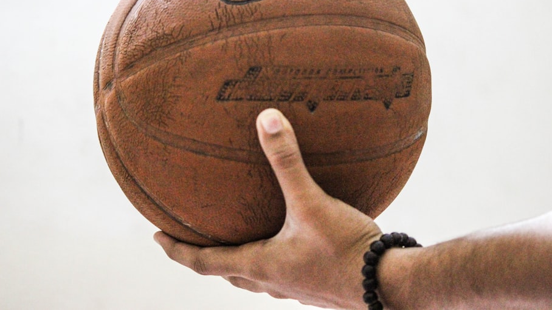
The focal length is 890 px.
### How far from the camera would you say the basketball @ column 249, row 66 is (cm)?
61.4

### i need the depth for point column 264, row 58
(Unit: cm)
61.5

### Compute the depth of point column 378, row 178 in camera coordinates. (Unit: cm)
65.9

